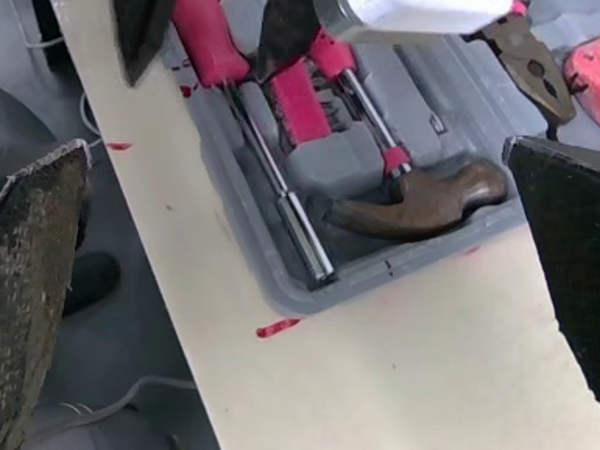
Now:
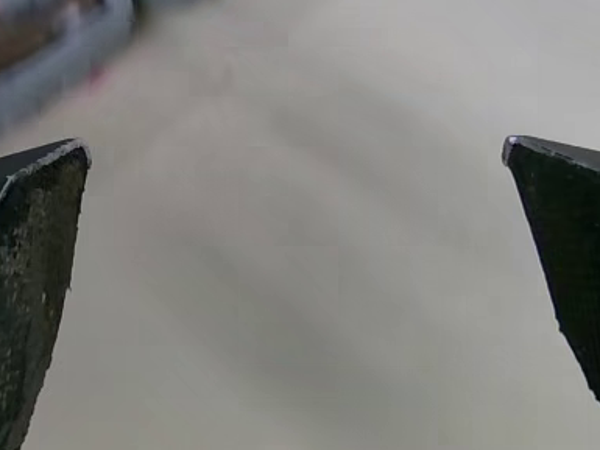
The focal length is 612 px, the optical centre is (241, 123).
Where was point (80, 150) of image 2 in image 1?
on the gripper
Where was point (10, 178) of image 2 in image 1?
on the gripper
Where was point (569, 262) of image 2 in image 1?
on the gripper
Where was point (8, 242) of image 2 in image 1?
on the gripper
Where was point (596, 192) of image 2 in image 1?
on the gripper
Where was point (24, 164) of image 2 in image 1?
on the gripper
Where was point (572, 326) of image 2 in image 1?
on the gripper
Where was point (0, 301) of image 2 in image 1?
on the gripper
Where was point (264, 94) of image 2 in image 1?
out of view
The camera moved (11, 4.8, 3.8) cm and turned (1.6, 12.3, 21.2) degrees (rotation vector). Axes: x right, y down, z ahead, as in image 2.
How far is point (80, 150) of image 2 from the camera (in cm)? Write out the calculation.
In image 1: it moves with the camera, so can't triangulate
Depth ≈ 9.9 cm
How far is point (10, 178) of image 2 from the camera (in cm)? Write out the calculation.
In image 1: it moves with the camera, so can't triangulate
Depth ≈ 7.3 cm
